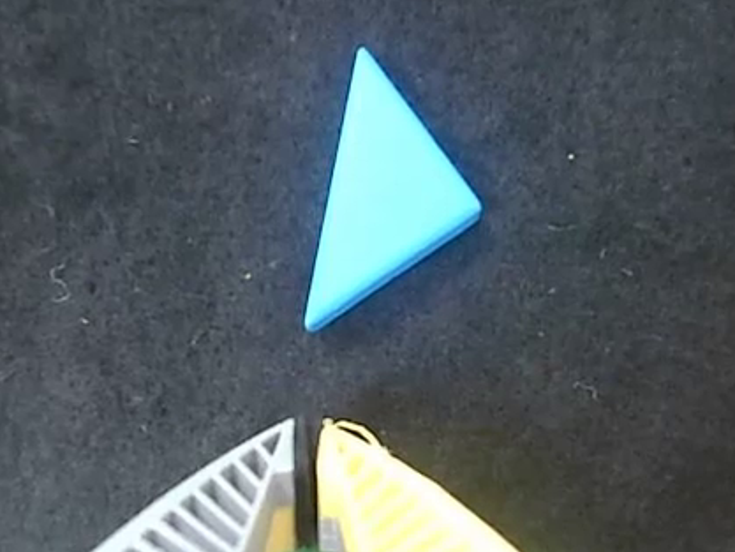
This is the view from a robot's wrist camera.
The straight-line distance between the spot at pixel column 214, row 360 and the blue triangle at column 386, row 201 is 1.6 inches.
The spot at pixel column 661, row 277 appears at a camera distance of 5.2 inches.
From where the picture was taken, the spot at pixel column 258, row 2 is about 5.6 inches away.
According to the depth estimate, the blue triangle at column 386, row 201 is 5.0 inches from the camera.
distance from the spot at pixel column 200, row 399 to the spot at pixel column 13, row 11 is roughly 3.0 inches
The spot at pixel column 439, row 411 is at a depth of 5.2 inches.
